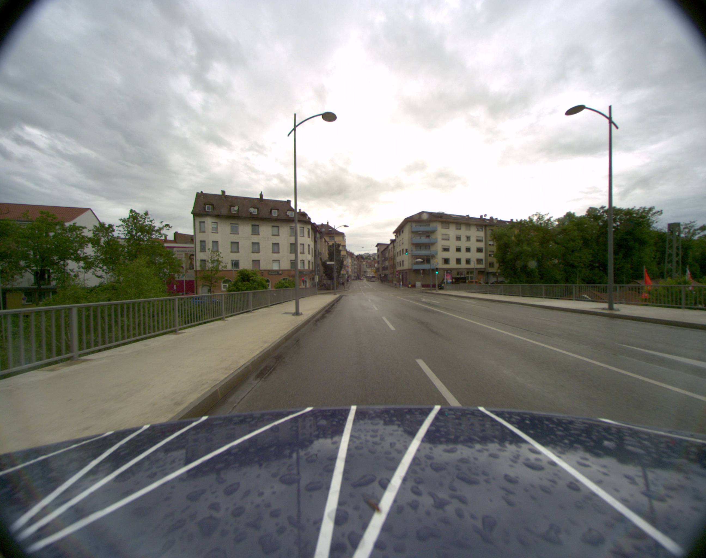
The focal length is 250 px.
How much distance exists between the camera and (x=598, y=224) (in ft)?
164

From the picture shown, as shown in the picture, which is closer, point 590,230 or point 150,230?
point 150,230

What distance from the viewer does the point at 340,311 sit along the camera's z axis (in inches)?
566

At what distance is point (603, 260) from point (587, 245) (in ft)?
15.5

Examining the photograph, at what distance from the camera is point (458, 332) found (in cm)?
977

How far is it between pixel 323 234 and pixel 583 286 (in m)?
61.6

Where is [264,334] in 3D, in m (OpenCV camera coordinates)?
(-2.72, 1.59, 7.48)

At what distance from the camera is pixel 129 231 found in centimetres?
2889

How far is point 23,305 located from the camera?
33.0m

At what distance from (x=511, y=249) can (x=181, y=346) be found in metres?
47.6

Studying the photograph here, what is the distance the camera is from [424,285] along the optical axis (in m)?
59.8

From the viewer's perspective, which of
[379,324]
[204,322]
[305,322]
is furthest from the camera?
[379,324]

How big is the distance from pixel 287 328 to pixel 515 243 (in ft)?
151

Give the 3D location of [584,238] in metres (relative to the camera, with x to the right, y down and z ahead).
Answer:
(44.79, -8.35, 48.27)

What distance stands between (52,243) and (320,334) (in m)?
33.7

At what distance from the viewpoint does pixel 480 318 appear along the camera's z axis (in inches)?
530

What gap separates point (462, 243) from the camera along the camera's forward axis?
6253 cm

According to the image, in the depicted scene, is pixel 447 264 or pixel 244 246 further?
pixel 447 264

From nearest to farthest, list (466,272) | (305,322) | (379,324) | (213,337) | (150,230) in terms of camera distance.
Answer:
(213,337), (305,322), (379,324), (150,230), (466,272)

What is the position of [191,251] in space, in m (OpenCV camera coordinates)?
(-31.42, -5.89, 47.80)

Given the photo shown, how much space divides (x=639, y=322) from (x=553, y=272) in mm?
44868

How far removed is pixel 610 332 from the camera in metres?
9.13

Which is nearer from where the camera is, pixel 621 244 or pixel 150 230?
pixel 150 230
